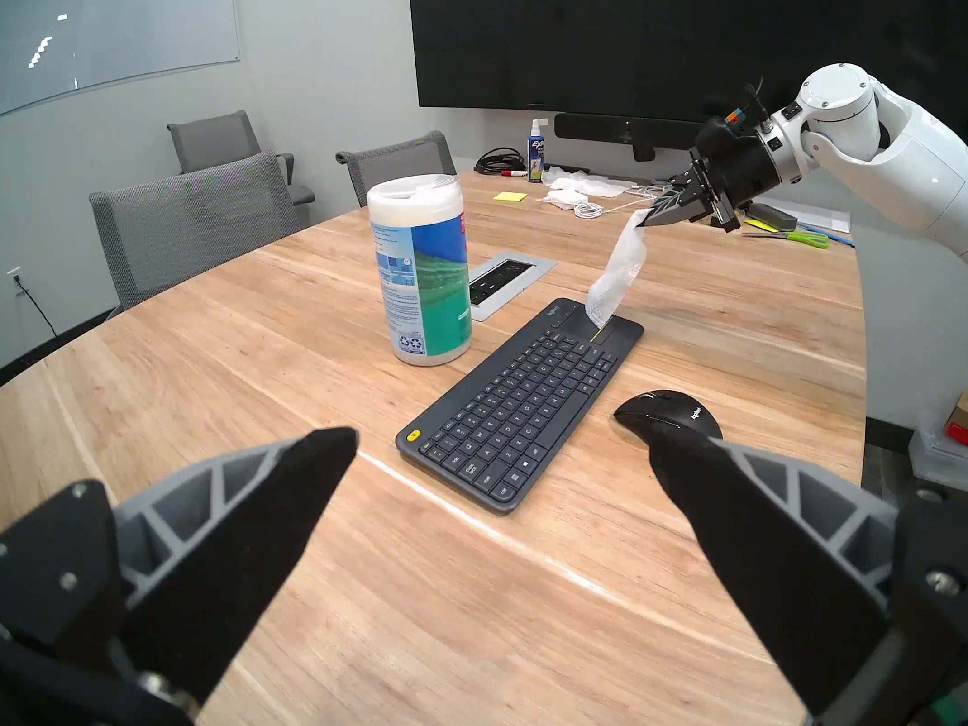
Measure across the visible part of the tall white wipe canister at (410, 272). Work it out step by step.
True size ≈ 10.1 cm
Endpoints: (380, 277), (467, 263)
Size in pixels = √((467 - 380)² + (277 - 263)²) = 88 px
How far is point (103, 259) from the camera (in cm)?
188.5
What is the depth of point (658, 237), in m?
0.94
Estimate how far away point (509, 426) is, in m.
0.44
